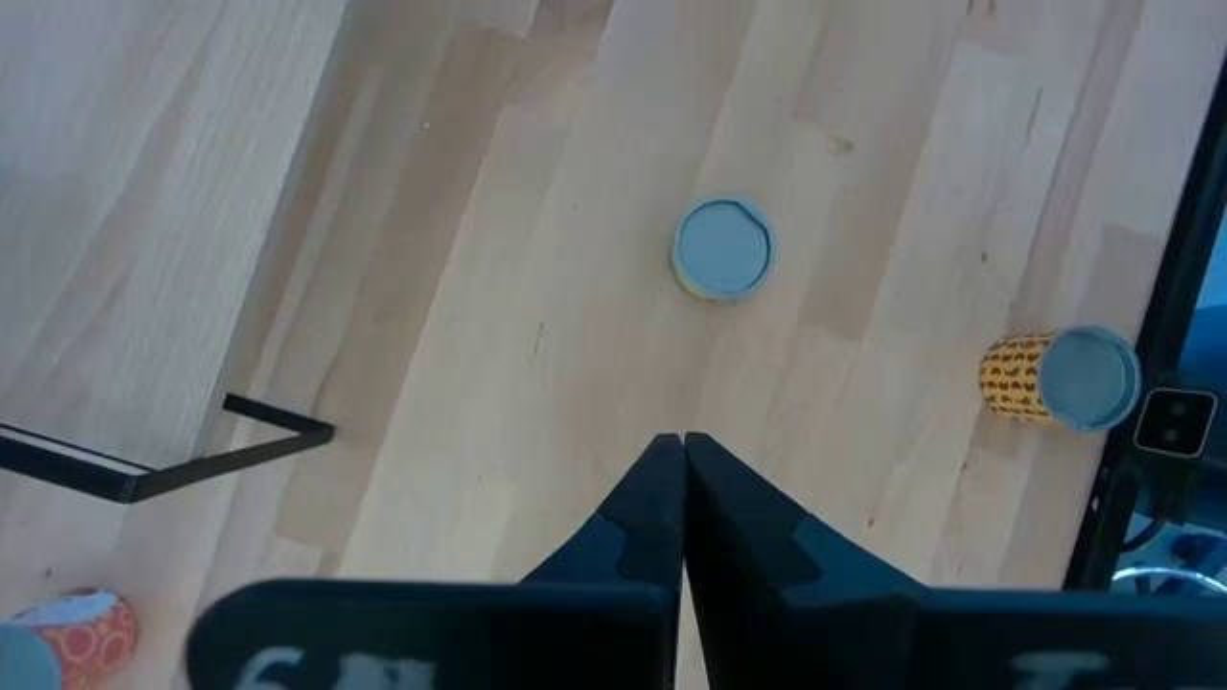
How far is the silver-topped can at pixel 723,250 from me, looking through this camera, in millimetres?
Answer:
That's 396 mm.
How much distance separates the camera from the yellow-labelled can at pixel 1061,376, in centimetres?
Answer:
37.7 cm, roughly.
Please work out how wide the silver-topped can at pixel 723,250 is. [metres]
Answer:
roughly 0.067 m
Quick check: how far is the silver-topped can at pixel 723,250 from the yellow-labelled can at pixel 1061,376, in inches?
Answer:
They're about 8.7 in apart.
